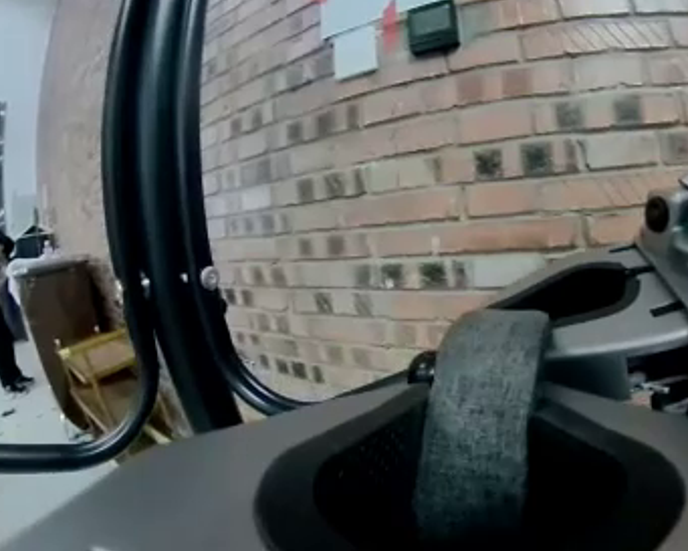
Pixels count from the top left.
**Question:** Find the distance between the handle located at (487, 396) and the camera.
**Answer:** Estimated at 8.7 cm.

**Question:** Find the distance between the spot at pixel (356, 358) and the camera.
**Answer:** Estimated at 65.9 cm.

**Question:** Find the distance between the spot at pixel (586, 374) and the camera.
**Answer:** Estimated at 7.8 cm.

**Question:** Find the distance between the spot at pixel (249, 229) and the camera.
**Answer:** Estimated at 75.9 cm.

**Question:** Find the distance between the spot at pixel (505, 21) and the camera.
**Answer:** Estimated at 32.5 cm.

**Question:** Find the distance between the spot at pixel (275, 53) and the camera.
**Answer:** Estimated at 60.3 cm.

